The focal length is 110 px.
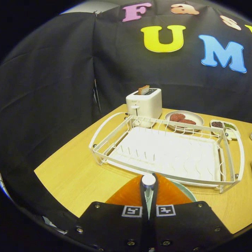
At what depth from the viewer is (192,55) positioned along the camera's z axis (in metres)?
0.530

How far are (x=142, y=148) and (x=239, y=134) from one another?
1.473ft

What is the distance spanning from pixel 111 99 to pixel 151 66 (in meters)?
0.450

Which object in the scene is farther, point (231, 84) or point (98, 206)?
point (231, 84)

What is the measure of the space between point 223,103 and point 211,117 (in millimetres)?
197

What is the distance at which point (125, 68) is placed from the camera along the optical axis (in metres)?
0.775

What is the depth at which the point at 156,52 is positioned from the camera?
63.0cm

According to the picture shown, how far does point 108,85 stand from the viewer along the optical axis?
911mm

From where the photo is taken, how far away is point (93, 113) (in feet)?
3.356

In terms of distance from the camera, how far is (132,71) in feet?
2.511

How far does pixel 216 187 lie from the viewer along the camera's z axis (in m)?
0.173

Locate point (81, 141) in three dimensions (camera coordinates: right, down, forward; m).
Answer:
(-0.209, 0.078, 0.496)

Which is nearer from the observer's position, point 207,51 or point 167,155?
point 167,155

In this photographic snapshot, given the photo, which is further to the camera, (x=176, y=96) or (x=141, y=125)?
(x=176, y=96)

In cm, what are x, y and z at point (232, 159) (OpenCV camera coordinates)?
(33.7, 12.7, 23.3)

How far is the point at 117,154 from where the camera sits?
37.7cm

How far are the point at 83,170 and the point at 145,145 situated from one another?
0.769 ft

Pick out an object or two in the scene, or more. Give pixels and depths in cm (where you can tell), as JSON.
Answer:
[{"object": "spoon", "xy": [148, 189]}, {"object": "dish rack", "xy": [168, 154], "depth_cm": 33.4}, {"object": "table", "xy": [69, 175], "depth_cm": 30.5}]
